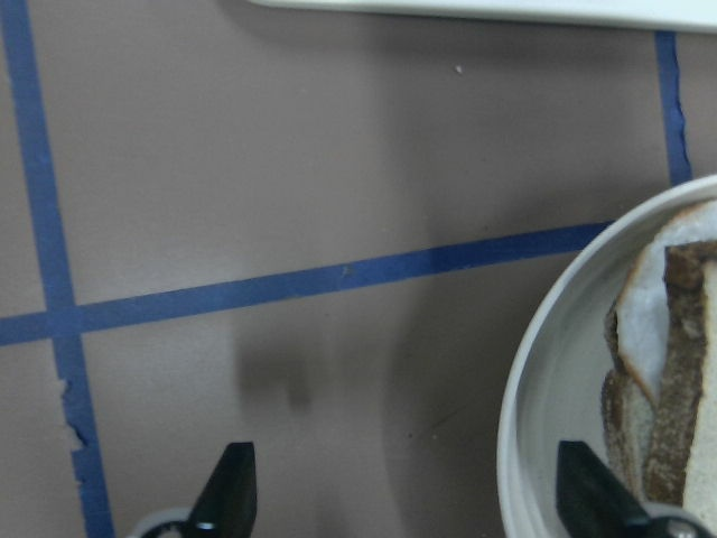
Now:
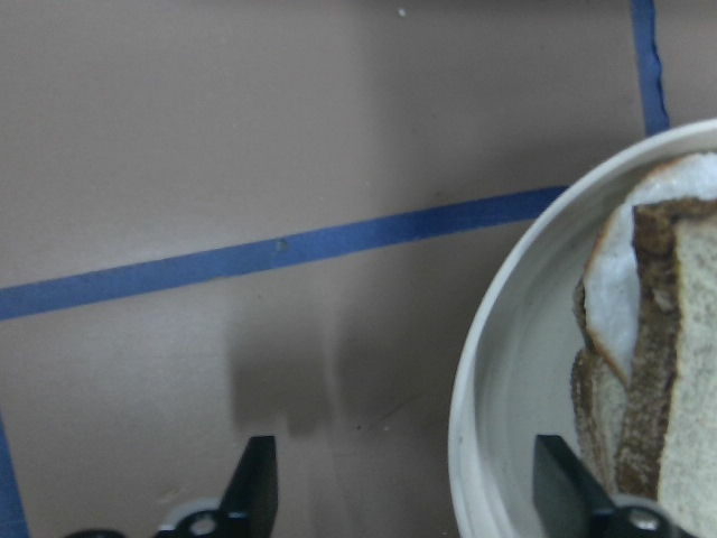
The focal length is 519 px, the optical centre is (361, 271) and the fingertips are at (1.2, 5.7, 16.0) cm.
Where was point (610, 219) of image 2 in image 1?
[640, 255]
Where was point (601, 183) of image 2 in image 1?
[634, 224]
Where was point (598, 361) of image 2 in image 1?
[628, 381]
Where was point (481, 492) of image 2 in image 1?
[521, 498]
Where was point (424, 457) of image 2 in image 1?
[468, 464]
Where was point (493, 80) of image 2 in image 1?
[538, 129]
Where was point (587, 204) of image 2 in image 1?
[621, 242]
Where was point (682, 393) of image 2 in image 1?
[706, 411]
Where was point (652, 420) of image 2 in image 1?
[679, 434]
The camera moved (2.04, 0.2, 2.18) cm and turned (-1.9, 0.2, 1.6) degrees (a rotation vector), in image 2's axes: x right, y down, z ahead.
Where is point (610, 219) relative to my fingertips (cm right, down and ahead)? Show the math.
Match in image 1: (640, 255)
Lens distortion: small
Without the rotation = (640, 255) rotated by (1.9, -0.2, -1.6) degrees = (637, 230)
Parallax in x = 637 - 610 = 27 px
Pixels from centre = 637 - 361 = 276 px
Depth = (focal length × move right - pixels from centre × move ahead) / parallax = (519 × 2.04 - 276 × 2.18) / 27 = (1058.76 - 601.68) / 27 = 457.08 / 27 = 16.9 cm
Right of the camera = (x - centre x) × depth / focal length = (610 - 361) × 16.9 / 519 = 8.1 cm
Down from the camera = (y - centre y) × depth / focal length = (219 - 271) × 16.9 / 519 = -1.7 cm
Offset = (right, down, depth) - fingertips = (8.1, -1.7, 16.9) - (1.2, 5.7, 16.0) = (6.9, -7.4, 0.9) cm
If I closed now, would that point be between the fingertips? no
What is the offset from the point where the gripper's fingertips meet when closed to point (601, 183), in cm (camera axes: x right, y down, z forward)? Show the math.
Match in image 1: (634, 224)
Lens distortion: small
Without the rotation = (634, 224) rotated by (1.9, -0.2, -1.6) degrees = (631, 199)
Parallax in x = 631 - 601 = 30 px
Pixels from centre = 631 - 361 = 270 px
Depth = (focal length × move right - pixels from centre × move ahead) / parallax = (519 × 2.04 - 270 × 2.18) / 30 = (1058.76 - 588.6) / 30 = 470.16 / 30 = 15.7 cm
Right of the camera = (x - centre x) × depth / focal length = (601 - 361) × 15.7 / 519 = 7.3 cm
Down from the camera = (y - centre y) × depth / focal length = (183 - 271) × 15.7 / 519 = -2.7 cm
Offset = (right, down, depth) - fingertips = (7.3, -2.7, 15.7) - (1.2, 5.7, 16.0) = (6.1, -8.4, -0.3) cm
If I closed now, would that point be between the fingertips? no
